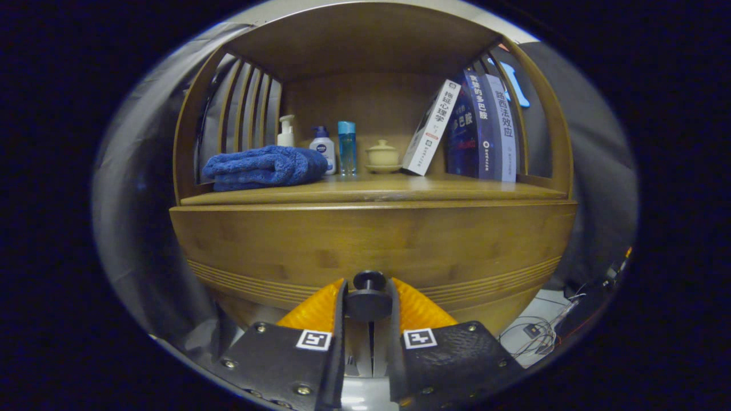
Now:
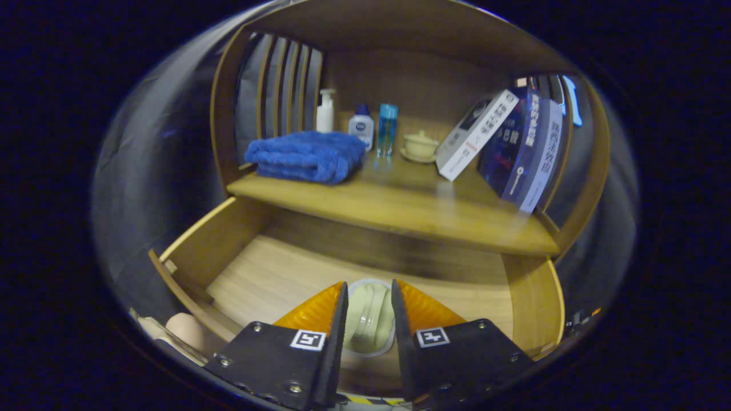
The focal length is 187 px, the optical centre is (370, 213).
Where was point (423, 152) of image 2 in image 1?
[387, 159]
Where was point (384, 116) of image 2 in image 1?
[343, 133]
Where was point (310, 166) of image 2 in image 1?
[267, 166]
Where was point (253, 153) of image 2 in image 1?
[210, 167]
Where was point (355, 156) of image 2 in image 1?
[315, 159]
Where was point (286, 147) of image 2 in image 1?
[243, 154]
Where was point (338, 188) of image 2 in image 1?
[299, 186]
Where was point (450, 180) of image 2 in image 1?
[421, 174]
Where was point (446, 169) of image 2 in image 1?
[413, 164]
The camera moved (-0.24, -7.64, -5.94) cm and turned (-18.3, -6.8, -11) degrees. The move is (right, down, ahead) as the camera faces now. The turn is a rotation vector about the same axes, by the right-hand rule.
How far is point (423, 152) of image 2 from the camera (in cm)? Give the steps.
Match in image 1: (387, 159)
Lens distortion: too large to triangulate
Depth ≈ 36.6 cm
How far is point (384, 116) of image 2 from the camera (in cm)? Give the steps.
Match in image 1: (343, 133)
Lens distortion: too large to triangulate
Depth ≈ 34.9 cm
